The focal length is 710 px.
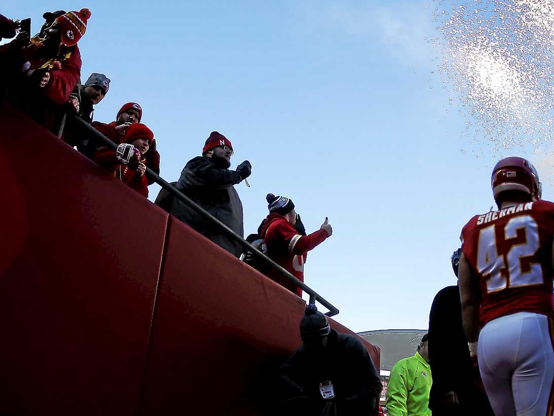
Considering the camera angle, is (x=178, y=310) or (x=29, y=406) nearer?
(x=29, y=406)

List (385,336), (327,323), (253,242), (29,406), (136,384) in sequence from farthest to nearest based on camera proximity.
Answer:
(385,336) > (253,242) > (327,323) > (136,384) > (29,406)

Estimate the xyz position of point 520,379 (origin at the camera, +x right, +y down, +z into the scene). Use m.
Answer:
(1.13, 0.79, 3.18)

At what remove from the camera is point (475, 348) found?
3.61 m

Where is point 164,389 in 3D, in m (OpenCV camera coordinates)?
(-0.70, 1.13, 4.45)

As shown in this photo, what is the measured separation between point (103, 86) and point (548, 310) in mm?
3801

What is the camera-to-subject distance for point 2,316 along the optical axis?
3533 millimetres

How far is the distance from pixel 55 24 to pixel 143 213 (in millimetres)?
1239

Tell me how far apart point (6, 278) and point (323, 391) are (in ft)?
8.36

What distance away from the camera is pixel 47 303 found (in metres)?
3.75

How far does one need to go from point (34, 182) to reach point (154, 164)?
168cm

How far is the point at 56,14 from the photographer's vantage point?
4574 mm

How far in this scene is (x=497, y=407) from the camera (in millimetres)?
3353

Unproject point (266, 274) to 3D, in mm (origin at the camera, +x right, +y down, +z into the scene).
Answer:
(-88, 608, 6478)

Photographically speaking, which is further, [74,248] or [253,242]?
[253,242]

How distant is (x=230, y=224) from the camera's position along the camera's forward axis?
6.08m

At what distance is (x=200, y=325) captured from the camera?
191 inches

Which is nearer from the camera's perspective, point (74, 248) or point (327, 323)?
point (74, 248)

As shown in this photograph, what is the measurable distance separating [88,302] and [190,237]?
1.11 m

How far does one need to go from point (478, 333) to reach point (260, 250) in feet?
10.5

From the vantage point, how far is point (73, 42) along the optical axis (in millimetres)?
4455

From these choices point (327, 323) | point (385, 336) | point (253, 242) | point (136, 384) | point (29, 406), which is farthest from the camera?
point (385, 336)

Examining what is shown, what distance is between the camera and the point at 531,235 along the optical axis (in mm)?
3361
